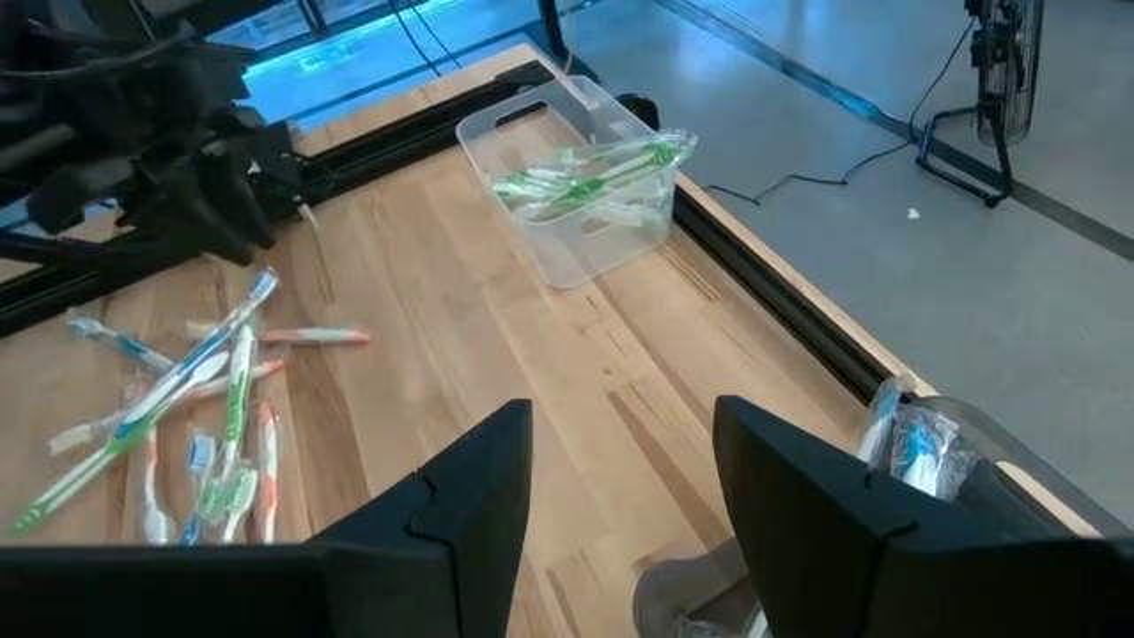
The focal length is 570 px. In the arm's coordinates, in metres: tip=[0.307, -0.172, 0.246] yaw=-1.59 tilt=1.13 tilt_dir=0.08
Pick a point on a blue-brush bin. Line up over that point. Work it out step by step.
Blue-brush bin: at (922, 451)
Spot straight below the gripper: below the picture
Error right in the picture ≈ 0.120 m
Error up in the picture ≈ 0.077 m
Picture right, in the arm's axes = (cos(yaw), sin(yaw)) = (cos(-1.59), sin(-1.59)) = (-0.019, -1.000)
Picture up, in the arm's axes = (-sin(yaw), cos(yaw)) = (1.000, -0.019)
Move = error right × picture right + error up × picture up = 0.120 × (-0.019, -1.000) + 0.077 × (1.000, -0.019) = (0.075, -0.121) m
Goal = tip + move = (0.307, -0.172) + (0.075, -0.121) = (0.382, -0.293) m
Length of the move = √(0.075² + (-0.121)²) = 0.142 m
Lined up to begin with (within 0.02 m)? 0.142 ≥ 0.02, so no
